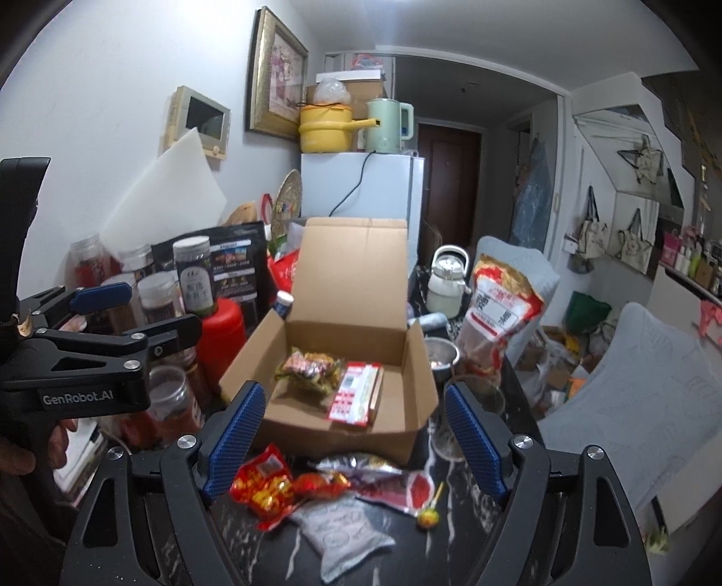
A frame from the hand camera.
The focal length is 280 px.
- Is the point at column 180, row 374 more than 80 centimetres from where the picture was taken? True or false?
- false
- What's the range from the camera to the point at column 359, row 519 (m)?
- 0.24 metres
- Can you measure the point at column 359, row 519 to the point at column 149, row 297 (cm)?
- 38 centimetres
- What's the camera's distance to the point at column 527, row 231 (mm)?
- 1828 millimetres
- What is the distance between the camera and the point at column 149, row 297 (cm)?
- 30 centimetres
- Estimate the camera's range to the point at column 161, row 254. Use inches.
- 16 inches
